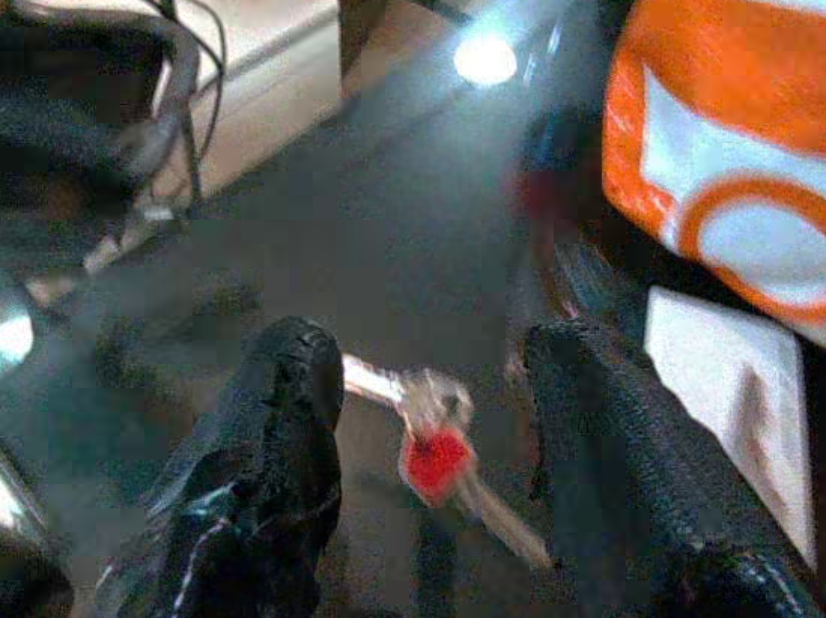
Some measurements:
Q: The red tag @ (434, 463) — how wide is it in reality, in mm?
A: Roughly 21mm.
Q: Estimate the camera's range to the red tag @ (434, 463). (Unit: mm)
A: Roughly 177mm.
